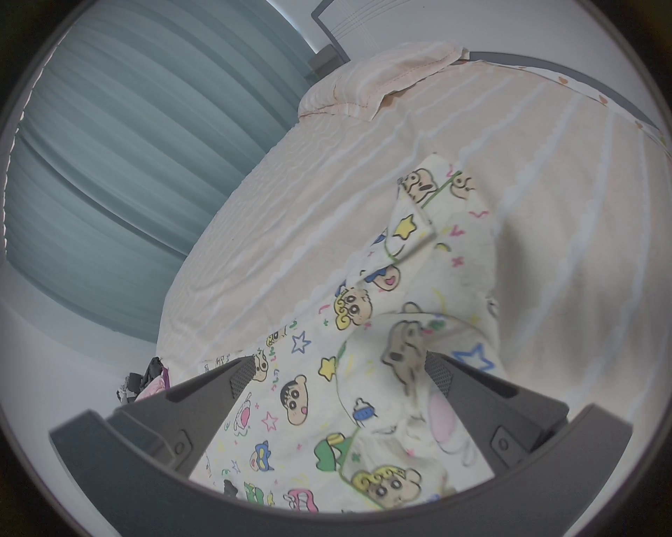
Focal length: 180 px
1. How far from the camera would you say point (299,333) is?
around 19.9 cm
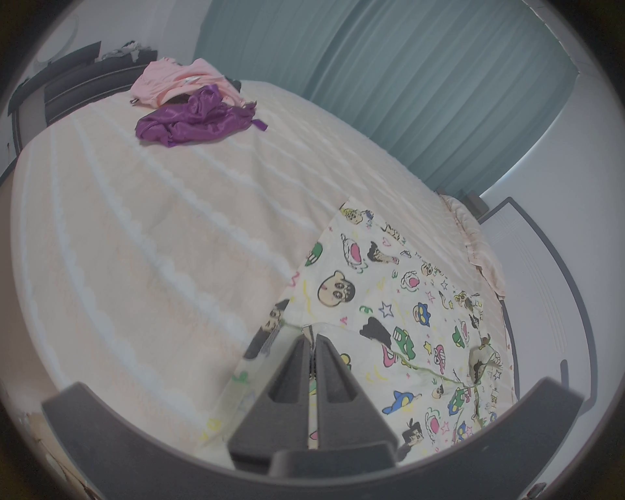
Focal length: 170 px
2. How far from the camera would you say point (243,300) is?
around 14.4 cm
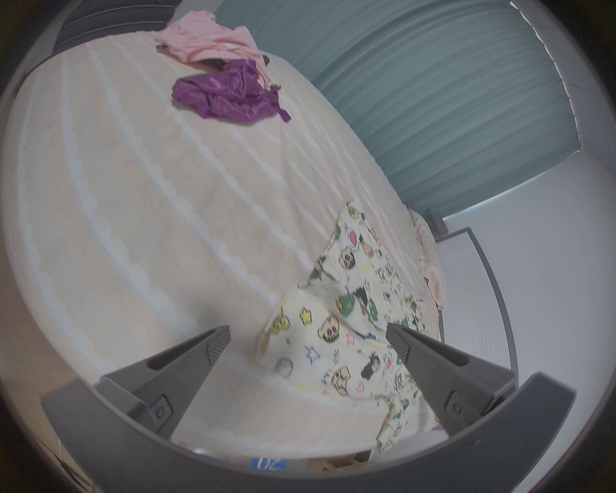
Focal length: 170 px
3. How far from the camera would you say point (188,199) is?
around 15.3 cm
